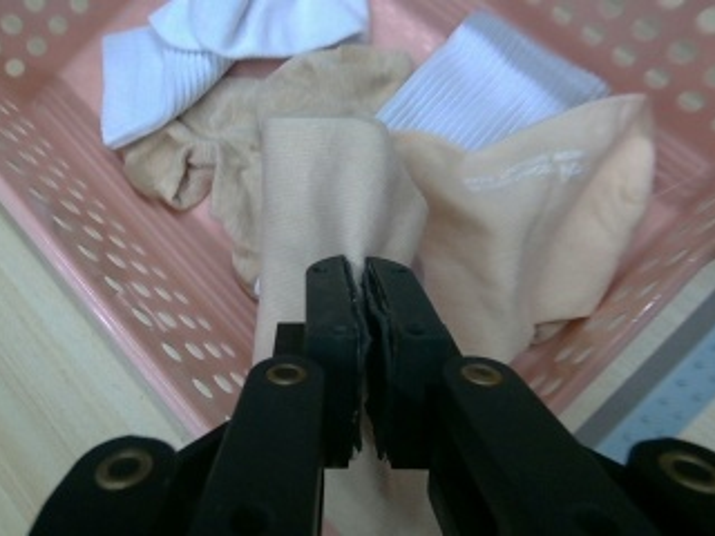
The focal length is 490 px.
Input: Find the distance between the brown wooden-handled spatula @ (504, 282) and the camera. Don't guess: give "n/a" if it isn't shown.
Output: n/a
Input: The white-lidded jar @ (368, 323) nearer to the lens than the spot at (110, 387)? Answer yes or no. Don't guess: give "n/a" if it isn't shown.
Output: n/a
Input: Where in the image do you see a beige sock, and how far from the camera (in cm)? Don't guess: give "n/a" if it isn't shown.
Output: (331, 190), 12.8 cm
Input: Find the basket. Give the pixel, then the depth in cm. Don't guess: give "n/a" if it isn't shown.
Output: (97, 257), 15.4 cm
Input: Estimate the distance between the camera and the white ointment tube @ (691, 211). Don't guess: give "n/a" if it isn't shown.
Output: n/a
